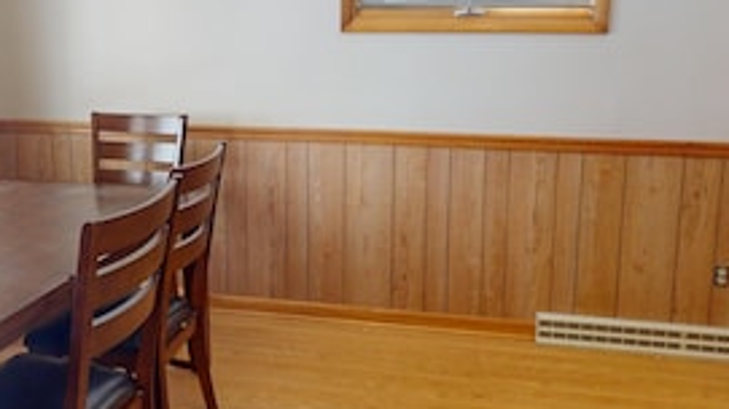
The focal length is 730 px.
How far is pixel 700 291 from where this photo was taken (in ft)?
10.1

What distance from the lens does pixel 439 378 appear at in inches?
112

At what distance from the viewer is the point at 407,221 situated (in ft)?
10.6

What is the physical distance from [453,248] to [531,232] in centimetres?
33

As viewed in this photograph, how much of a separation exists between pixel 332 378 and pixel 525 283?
37.2 inches

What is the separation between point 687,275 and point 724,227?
0.24 m

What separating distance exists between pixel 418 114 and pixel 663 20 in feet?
3.34

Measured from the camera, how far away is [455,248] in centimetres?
321

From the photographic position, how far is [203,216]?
6.67 feet

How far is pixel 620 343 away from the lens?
310 cm

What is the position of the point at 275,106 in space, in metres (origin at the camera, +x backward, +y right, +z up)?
(-3.21, -0.40, 0.44)

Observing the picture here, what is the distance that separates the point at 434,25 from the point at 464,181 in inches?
26.3

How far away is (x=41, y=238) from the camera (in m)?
1.96

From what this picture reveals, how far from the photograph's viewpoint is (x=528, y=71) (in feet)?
9.83

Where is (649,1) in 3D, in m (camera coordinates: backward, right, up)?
(-2.86, 1.10, 0.80)

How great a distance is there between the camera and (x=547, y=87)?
3000mm

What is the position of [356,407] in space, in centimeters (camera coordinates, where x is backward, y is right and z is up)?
(-262, -4, -70)

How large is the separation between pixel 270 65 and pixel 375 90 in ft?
1.57
